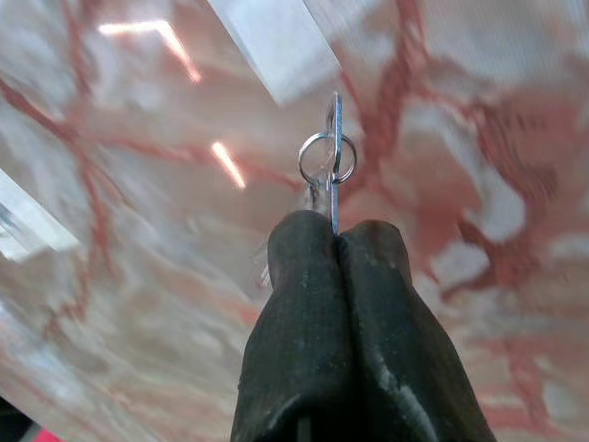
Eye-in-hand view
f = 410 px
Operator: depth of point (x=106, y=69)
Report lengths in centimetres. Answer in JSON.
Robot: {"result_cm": 20}
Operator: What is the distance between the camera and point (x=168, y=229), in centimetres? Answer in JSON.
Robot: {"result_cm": 25}
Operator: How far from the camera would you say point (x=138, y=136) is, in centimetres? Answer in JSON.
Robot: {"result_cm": 21}
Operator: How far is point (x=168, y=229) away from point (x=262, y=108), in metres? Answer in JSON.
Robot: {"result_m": 0.11}
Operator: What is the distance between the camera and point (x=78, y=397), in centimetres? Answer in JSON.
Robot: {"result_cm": 48}
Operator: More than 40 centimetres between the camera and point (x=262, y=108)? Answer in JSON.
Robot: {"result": false}
